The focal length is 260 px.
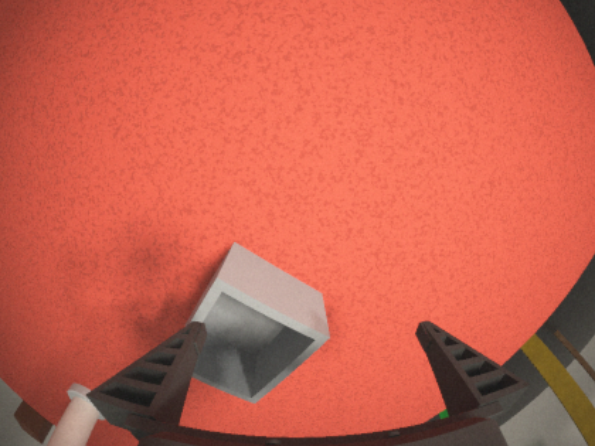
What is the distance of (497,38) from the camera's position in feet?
0.467

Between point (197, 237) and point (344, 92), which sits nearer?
point (344, 92)

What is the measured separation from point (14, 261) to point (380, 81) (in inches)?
18.18

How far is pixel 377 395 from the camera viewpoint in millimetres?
271

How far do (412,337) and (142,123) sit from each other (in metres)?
0.318

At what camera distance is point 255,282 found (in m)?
0.167

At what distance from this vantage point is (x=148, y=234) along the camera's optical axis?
19.3 cm

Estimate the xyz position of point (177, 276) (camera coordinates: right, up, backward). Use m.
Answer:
(-0.104, -0.046, -0.207)

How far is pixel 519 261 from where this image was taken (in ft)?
0.700

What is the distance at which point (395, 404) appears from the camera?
0.282 metres

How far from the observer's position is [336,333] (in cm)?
23.0

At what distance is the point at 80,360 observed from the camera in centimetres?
25.2

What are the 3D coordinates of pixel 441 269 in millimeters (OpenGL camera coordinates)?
(132, -41, -212)

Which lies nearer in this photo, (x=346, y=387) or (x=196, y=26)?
(x=196, y=26)

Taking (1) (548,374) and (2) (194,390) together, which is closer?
(2) (194,390)

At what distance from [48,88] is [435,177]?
356mm

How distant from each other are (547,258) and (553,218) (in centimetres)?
5.3

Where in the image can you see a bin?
[251, 337]
